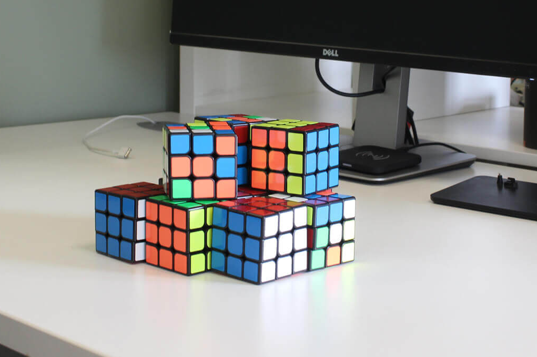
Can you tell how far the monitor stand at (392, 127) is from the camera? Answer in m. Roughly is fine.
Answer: It's 1.74 metres away.
